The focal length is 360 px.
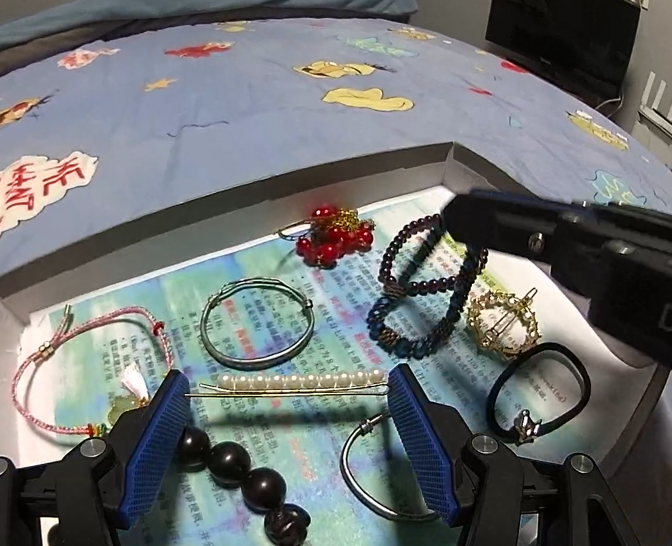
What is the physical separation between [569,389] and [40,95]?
71.0 cm

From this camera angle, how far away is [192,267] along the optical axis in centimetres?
17.2

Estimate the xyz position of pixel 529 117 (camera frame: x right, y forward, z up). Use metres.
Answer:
(0.278, 0.422, 0.217)

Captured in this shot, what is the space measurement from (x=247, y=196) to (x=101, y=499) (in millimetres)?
150

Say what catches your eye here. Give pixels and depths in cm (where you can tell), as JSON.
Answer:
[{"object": "dark beaded bracelet", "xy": [426, 290]}, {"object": "blue cartoon bedspread", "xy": [232, 84], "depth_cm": 38.1}, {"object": "printed sheet", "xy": [267, 307], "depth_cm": 16.1}, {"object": "tray", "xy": [240, 210], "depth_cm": 17.6}, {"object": "pearl hairpin", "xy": [300, 382], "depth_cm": 11.7}]

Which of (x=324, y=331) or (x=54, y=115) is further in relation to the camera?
(x=54, y=115)

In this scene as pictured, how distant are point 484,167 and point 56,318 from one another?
0.261 meters

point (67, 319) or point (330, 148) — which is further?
point (330, 148)

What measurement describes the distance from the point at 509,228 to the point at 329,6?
44.19 inches

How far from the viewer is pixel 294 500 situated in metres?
0.104

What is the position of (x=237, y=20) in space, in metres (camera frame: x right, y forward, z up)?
(-0.252, 0.818, 0.726)

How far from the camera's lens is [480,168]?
21.4 cm

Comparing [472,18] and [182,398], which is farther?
[472,18]

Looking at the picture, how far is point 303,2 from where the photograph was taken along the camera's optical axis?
33.68 inches

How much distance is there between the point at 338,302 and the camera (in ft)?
0.547

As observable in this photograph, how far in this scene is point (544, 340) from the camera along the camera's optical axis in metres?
0.159

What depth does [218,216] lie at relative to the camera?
17.1 centimetres

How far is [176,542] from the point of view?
0.281ft
